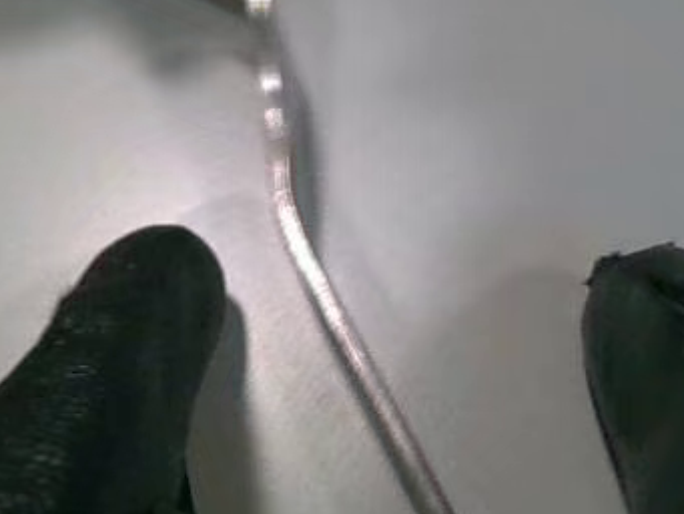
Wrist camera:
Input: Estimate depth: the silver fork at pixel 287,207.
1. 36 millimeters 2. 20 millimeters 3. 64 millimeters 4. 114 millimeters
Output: 4. 114 millimeters
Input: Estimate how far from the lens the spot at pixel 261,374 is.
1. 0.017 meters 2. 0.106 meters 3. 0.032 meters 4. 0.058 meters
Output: 2. 0.106 meters
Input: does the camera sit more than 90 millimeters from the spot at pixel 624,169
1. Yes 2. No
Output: 1. Yes
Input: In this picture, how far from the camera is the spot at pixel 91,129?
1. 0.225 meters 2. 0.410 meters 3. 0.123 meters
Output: 3. 0.123 meters
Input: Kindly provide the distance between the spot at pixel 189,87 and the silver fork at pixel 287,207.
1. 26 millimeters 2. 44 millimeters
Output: 1. 26 millimeters
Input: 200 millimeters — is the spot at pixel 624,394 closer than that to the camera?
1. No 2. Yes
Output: 2. Yes
